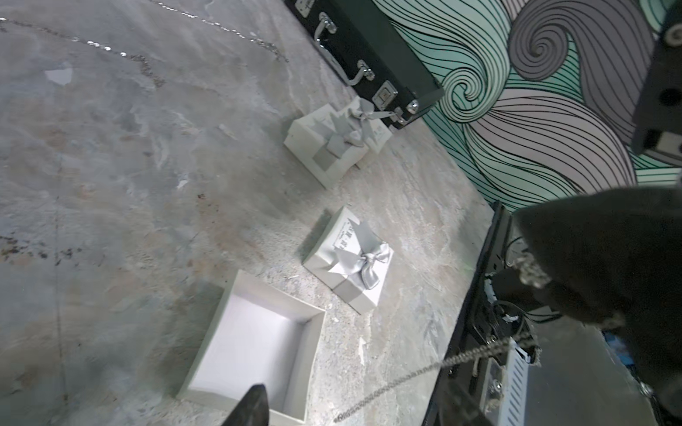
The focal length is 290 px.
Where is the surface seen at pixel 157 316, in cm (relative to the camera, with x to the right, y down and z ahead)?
(-11.6, 6.2, 19.0)

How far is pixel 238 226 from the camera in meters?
0.255

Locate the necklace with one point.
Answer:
(439, 361)

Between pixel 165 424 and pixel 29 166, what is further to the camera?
pixel 29 166

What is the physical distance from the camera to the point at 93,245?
0.628ft

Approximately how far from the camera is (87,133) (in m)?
0.225

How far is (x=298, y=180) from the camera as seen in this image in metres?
0.324

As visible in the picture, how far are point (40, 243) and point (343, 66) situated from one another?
1.438ft

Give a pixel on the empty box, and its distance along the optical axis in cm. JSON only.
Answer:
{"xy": [253, 343], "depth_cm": 21.1}

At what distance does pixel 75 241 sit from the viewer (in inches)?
7.39

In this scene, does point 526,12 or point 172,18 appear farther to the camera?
point 526,12

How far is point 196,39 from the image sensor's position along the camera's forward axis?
13.56 inches

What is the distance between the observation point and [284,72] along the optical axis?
16.25 inches

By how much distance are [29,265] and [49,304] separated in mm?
24

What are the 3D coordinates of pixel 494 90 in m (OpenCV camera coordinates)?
(0.319, -0.236, 0.604)

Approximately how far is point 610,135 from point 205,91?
0.676 m

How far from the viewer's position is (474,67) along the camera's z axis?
0.609 m

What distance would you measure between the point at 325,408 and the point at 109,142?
24.9 centimetres

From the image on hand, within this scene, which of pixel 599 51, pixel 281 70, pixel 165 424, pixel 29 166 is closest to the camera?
pixel 165 424
